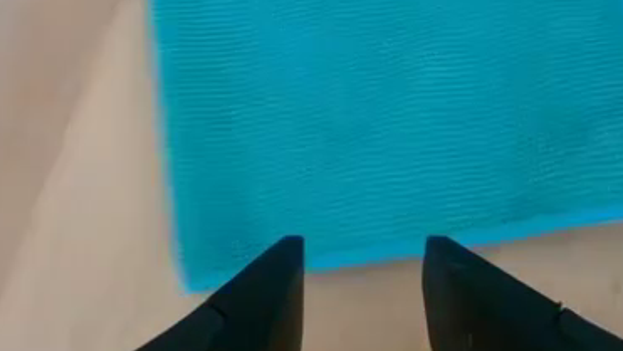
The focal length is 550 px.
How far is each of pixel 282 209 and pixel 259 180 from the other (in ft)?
0.038

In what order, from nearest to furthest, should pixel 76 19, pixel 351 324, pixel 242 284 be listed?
pixel 242 284 < pixel 351 324 < pixel 76 19

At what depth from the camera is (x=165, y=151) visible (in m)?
0.175

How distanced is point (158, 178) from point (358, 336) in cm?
7.9

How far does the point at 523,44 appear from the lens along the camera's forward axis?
166 mm

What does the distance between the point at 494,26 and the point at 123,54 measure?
0.401ft

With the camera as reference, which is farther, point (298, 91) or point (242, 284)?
point (298, 91)

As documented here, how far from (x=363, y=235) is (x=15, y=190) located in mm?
115

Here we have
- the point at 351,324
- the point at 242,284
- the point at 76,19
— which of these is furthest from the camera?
the point at 76,19

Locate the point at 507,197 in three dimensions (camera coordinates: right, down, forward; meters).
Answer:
(0.057, 0.006, 0.157)

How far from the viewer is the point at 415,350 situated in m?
0.154

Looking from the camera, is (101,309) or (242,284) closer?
(242,284)

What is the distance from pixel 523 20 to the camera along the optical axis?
16.7 cm

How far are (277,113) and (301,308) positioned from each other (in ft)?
0.292

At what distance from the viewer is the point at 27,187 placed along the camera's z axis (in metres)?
0.179

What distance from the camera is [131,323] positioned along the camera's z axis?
16.6cm

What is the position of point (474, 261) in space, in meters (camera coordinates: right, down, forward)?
(0.027, 0.014, 0.091)

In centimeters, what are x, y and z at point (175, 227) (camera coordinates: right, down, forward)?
(-4.2, 1.6, 16.9)

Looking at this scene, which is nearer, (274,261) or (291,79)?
(274,261)

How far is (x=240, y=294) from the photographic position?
0.077 metres

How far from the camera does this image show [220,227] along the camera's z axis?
0.544 feet

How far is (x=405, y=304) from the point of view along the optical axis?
15.7cm

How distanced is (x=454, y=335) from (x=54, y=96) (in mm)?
156
